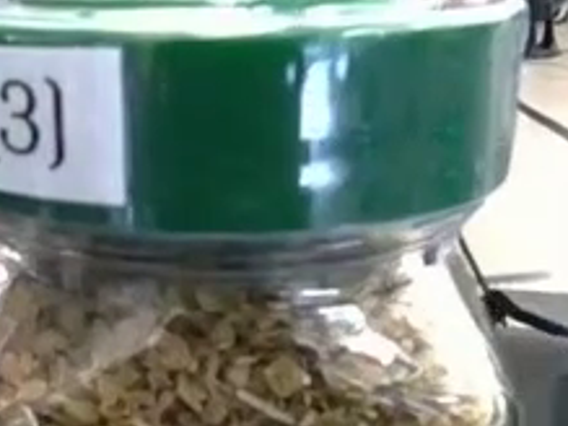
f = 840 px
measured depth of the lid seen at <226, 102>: 0.058 m.
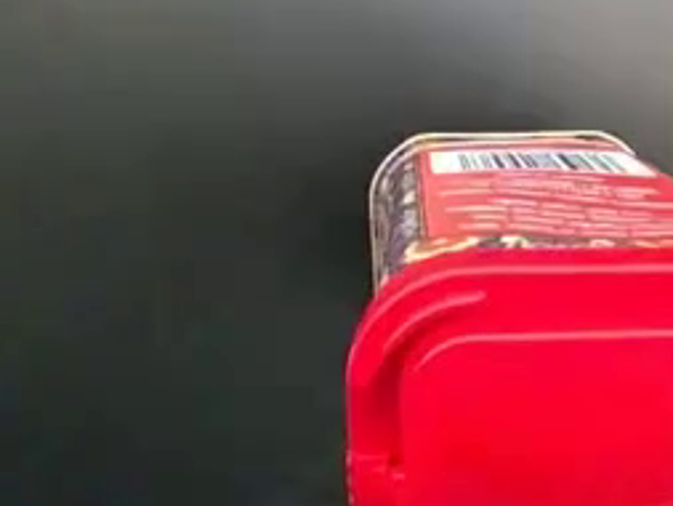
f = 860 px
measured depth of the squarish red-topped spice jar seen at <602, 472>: 0.074 m.
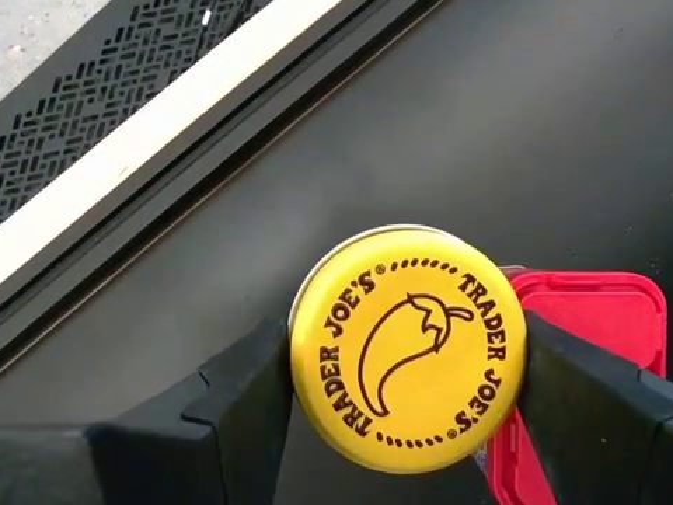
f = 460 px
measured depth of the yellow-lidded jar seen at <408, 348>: 0.087 m.
